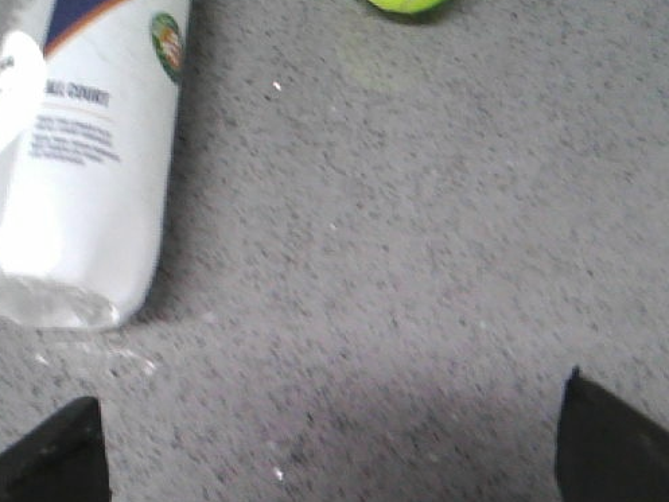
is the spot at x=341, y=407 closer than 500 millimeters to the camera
yes
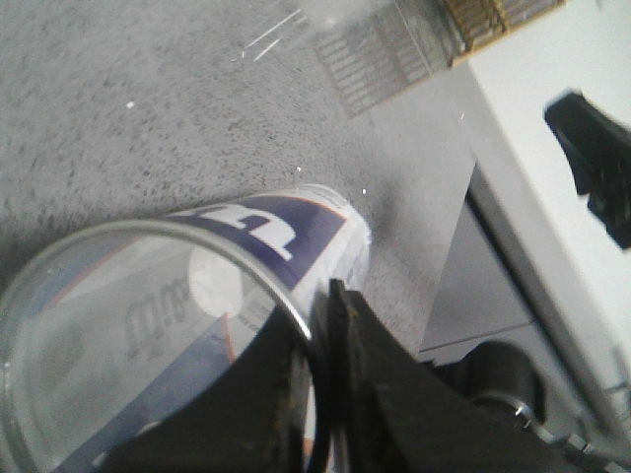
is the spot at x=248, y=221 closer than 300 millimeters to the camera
yes
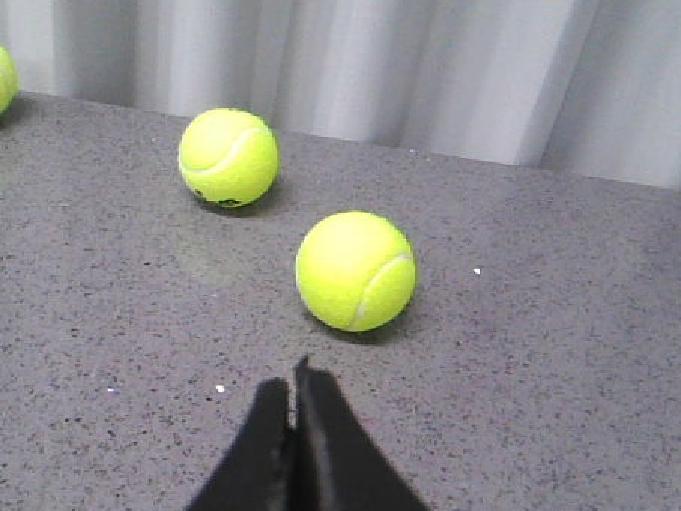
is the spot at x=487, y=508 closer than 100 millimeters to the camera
no
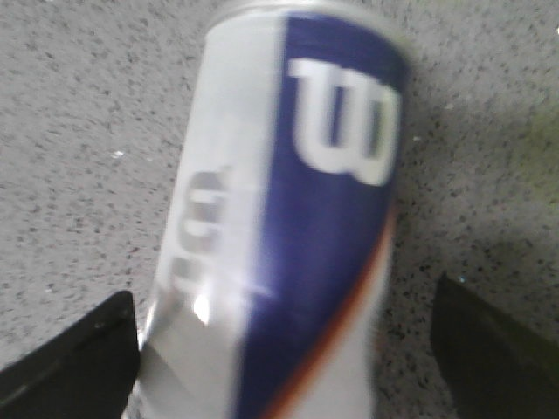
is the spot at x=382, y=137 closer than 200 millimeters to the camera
yes
